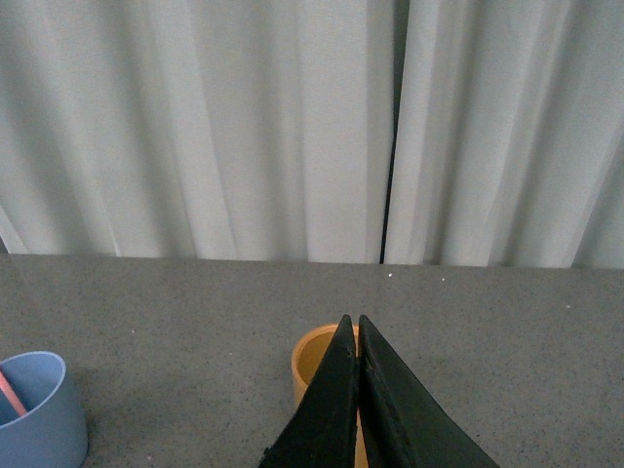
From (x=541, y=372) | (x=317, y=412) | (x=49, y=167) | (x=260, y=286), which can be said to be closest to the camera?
(x=317, y=412)

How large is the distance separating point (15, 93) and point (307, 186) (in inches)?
18.06

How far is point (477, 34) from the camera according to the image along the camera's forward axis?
1.606 ft

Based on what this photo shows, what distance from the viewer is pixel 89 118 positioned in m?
0.56

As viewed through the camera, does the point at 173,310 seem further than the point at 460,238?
No

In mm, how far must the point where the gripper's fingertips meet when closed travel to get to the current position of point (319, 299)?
476

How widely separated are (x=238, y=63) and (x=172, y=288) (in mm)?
343

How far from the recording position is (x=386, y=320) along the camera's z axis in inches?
20.84

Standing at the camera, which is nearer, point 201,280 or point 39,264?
point 201,280

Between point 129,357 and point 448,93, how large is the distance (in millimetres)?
535

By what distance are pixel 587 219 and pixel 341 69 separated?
43.1cm

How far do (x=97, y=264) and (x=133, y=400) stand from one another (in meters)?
0.32

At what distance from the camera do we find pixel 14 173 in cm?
62.4

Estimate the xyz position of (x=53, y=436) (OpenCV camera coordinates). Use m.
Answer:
(-0.208, 0.158, 0.308)

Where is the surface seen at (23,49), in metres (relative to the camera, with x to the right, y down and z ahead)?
(-0.411, -0.270, 0.548)

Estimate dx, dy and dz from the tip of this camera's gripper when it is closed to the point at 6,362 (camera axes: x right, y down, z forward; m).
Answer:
(-0.273, 0.084, 0.233)

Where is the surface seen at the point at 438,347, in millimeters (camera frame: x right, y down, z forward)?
(157, 136, 484)

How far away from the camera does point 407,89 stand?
0.51 m

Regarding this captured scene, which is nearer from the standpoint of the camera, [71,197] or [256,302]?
[256,302]

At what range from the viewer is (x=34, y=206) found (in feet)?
2.16

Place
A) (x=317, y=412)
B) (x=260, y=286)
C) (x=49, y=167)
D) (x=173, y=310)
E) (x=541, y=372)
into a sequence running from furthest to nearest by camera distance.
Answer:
(x=49, y=167) → (x=260, y=286) → (x=173, y=310) → (x=541, y=372) → (x=317, y=412)

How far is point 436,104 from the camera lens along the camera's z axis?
20.18 inches

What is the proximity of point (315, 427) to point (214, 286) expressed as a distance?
0.57 metres

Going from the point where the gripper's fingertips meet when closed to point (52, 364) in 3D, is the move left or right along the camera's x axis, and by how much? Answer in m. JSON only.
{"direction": "left", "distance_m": 0.240}

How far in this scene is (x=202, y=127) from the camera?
1.784 ft

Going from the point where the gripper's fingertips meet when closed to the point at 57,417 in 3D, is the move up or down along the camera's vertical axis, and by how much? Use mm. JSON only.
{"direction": "down", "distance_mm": 121}

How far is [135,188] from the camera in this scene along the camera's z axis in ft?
2.03
